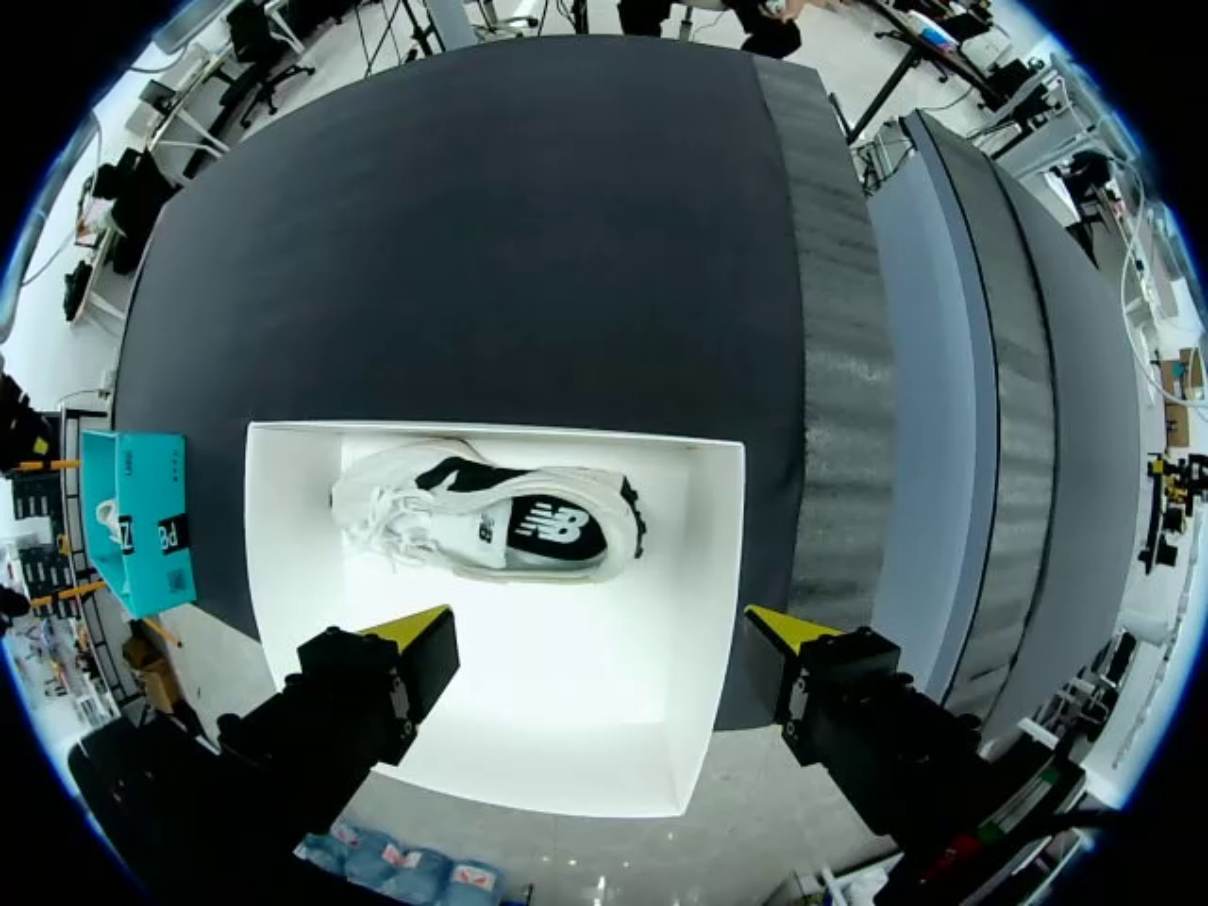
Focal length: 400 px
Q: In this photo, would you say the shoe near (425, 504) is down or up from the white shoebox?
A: Up.
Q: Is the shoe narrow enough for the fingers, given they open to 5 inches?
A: Yes.
